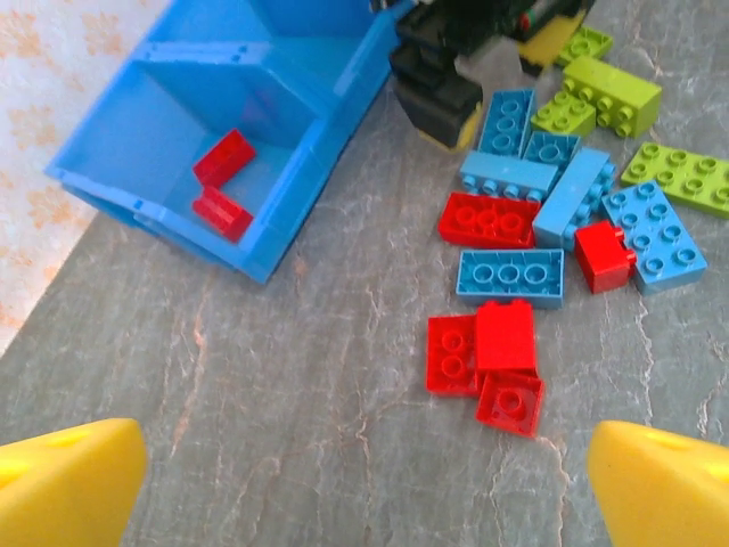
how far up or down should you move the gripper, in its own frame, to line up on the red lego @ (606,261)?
The TCP, moving up or down in the gripper's frame to center on the red lego @ (606,261), needs to go 3.2 cm down.

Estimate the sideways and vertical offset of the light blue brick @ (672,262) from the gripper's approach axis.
The in-plane displacement from the gripper axis to the light blue brick @ (672,262) amounts to 17.3 cm right and 3.1 cm down.

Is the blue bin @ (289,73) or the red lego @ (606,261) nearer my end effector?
The red lego is the closer one.

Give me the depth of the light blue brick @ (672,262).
That's 25.0 cm.

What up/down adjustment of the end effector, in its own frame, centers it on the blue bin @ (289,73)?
In gripper coordinates, the vertical correction needed to align with the blue bin @ (289,73) is 6.2 cm up.

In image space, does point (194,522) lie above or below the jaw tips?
In the picture, point (194,522) is below the jaw tips.

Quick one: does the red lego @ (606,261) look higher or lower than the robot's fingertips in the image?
The red lego @ (606,261) is higher in the image.

